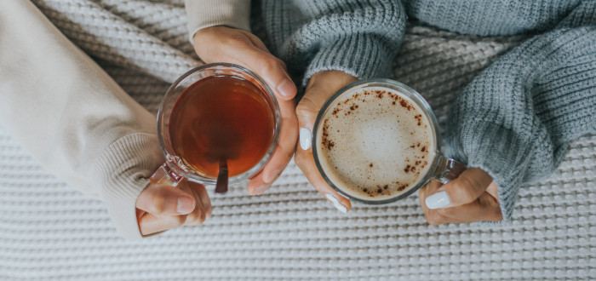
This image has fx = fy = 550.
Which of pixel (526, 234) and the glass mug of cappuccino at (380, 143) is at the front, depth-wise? The glass mug of cappuccino at (380, 143)
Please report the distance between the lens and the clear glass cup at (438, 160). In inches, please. 16.4in
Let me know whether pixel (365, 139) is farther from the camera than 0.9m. No
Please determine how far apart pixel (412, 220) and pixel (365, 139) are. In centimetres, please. 13.9cm
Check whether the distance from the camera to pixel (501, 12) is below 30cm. No
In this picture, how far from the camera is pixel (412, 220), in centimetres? 52.4cm
